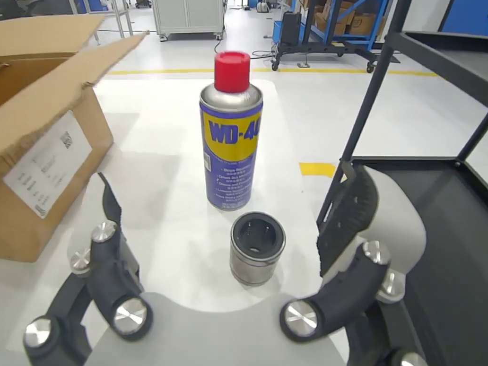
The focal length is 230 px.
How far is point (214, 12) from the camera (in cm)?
304.2
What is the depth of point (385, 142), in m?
1.39
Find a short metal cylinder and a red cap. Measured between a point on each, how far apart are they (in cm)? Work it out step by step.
Short metal cylinder: pixel (257, 248), depth ≈ 21.9 cm
Red cap: pixel (232, 73), depth ≈ 19.8 cm
Gap across the image ≈ 16.3 cm
Depth gap = 21.9 - 19.8 = 2.1 cm
Total distance = sqrt(gap across the image^2 + depth gap^2) = sqrt(16.3^2 + 2.1^2) = 16.4 cm
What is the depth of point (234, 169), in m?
0.26
